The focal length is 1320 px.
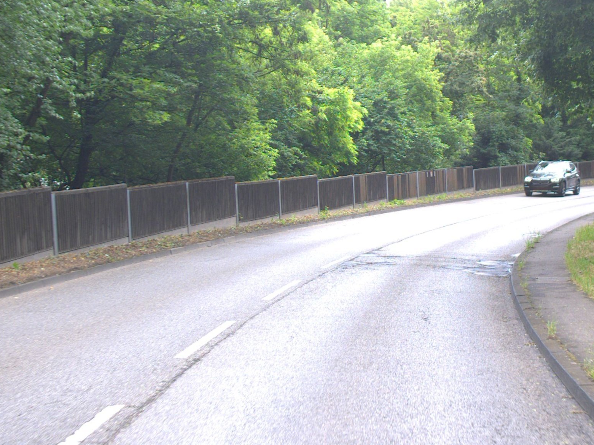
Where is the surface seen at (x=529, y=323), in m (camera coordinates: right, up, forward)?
(2.74, -1.19, 15.47)

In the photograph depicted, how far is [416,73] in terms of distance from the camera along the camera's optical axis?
56075 millimetres

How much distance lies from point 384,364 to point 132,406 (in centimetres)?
309

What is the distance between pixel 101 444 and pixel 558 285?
12.7 meters

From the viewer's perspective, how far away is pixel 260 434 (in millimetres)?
8347

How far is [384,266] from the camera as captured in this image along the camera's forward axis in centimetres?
2370

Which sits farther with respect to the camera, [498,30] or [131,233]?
[131,233]

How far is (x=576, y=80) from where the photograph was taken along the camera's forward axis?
995 inches

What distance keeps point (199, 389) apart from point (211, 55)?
21.1 metres

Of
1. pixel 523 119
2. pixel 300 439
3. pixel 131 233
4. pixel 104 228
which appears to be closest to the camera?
pixel 300 439

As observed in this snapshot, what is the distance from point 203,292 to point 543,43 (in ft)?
27.1

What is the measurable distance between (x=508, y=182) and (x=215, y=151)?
26.8 meters

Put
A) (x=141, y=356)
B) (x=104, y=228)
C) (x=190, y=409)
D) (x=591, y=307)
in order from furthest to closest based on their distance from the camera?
1. (x=104, y=228)
2. (x=591, y=307)
3. (x=141, y=356)
4. (x=190, y=409)

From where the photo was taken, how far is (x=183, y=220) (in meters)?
27.5

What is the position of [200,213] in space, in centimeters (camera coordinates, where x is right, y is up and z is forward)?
(-211, 19, 2880)

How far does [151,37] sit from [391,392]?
831 inches

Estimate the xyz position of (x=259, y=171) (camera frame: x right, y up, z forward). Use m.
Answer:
(-1.10, 1.48, 38.24)

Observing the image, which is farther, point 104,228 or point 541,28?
point 541,28

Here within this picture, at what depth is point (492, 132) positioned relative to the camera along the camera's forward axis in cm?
6700

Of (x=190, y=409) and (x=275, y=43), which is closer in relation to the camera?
(x=190, y=409)

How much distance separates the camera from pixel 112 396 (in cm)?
977

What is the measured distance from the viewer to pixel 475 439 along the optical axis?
8381 millimetres

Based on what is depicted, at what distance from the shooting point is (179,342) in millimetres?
13005
